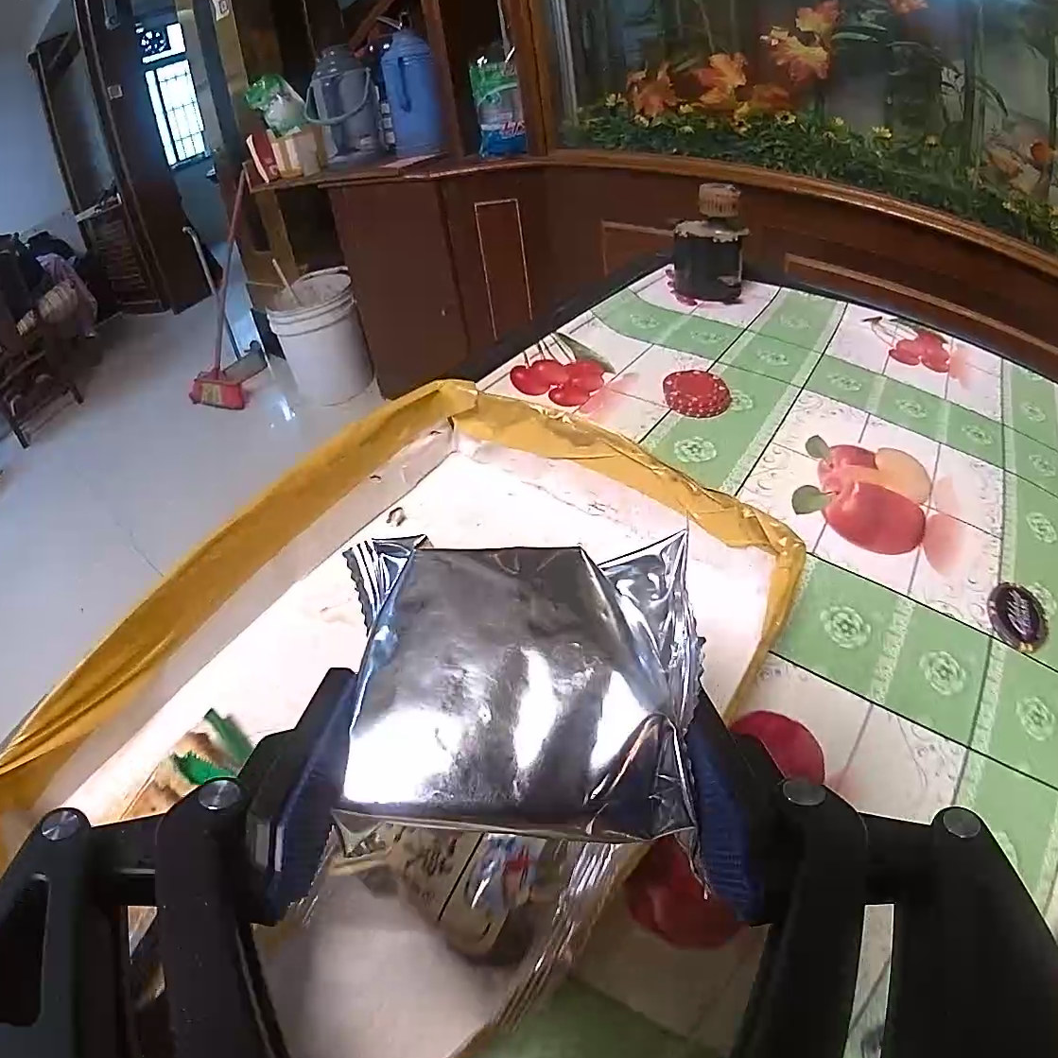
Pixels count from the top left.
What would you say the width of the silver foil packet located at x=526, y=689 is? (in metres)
0.065 metres

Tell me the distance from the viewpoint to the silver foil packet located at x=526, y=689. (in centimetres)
10.2 centimetres

